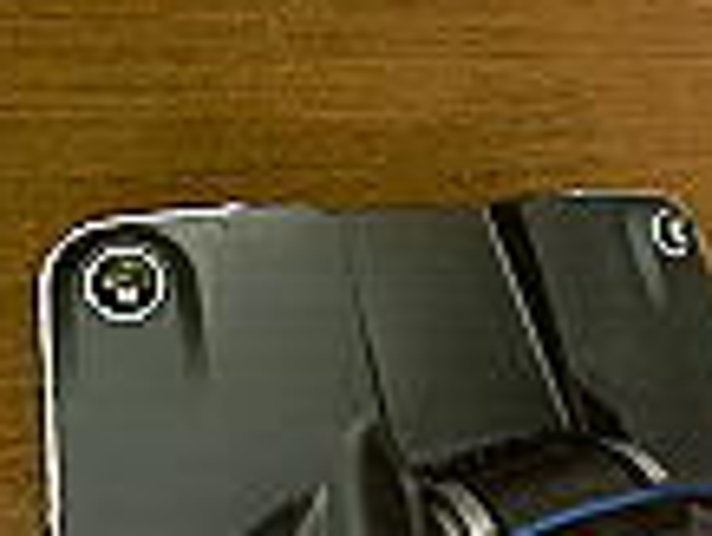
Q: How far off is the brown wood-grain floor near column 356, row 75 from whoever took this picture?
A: Approximately 86.4 centimeters.
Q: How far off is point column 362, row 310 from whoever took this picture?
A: Approximately 53.8 centimeters.
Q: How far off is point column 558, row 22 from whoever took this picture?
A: Approximately 94.9 centimeters.
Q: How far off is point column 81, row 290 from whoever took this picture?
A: Approximately 44.3 centimeters.
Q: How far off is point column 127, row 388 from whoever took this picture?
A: Approximately 43.9 centimeters.
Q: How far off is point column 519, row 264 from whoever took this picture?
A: Approximately 58.4 centimeters.
